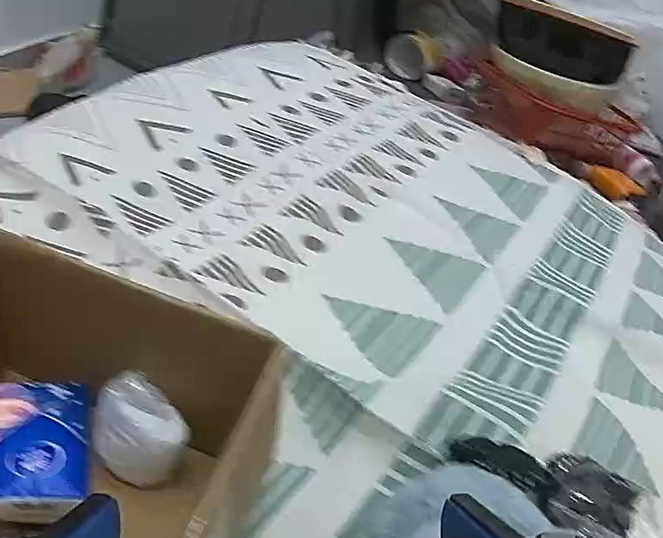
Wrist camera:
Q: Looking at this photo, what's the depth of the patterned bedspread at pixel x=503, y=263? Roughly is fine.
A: approx. 0.47m
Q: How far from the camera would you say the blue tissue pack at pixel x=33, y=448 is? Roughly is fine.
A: approx. 0.24m
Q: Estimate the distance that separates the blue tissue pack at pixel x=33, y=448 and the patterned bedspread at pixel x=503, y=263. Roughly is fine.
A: approx. 0.36m
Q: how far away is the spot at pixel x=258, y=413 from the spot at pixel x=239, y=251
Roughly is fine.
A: approx. 0.22m
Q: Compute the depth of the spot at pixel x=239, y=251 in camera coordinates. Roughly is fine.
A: approx. 0.42m
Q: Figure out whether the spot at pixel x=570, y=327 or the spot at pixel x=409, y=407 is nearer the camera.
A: the spot at pixel x=409, y=407
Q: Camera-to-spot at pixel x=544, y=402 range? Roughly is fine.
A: approx. 0.37m
